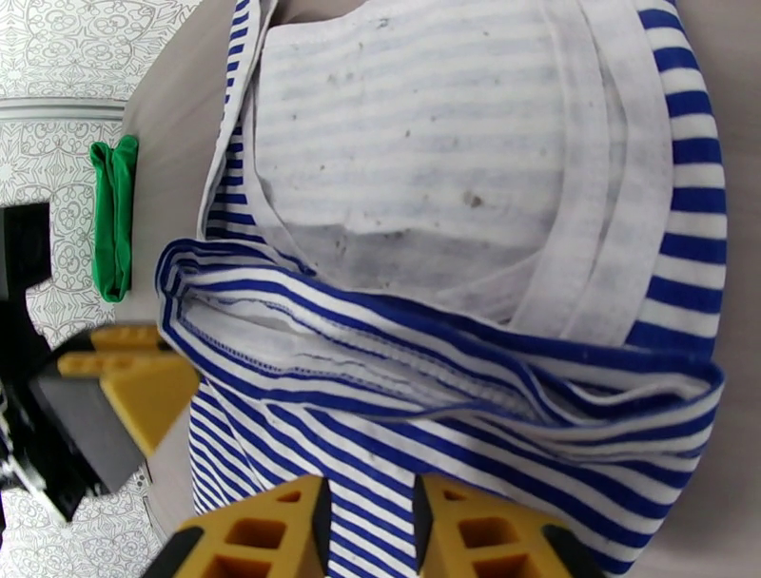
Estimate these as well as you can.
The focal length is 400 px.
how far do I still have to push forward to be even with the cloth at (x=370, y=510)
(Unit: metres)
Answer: 0.017 m more.
